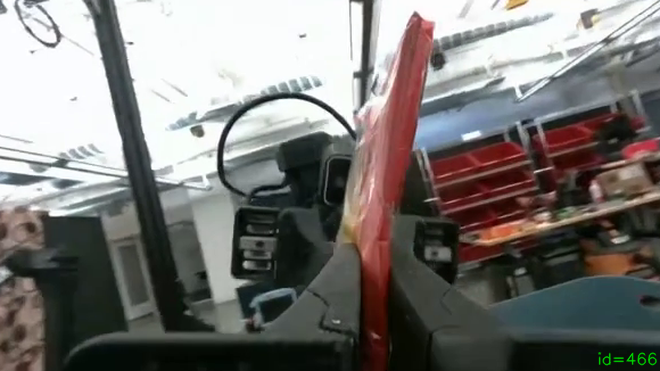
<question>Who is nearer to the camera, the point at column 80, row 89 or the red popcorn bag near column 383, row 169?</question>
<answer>the red popcorn bag near column 383, row 169</answer>
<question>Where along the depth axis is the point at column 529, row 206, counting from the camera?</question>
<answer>3.44 metres</answer>
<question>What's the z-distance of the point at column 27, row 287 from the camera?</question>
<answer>2.18 metres</answer>
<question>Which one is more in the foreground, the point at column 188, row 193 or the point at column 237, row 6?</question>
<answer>the point at column 237, row 6</answer>
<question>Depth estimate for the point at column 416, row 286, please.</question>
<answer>0.08 metres</answer>
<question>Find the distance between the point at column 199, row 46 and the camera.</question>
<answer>2.96 metres</answer>
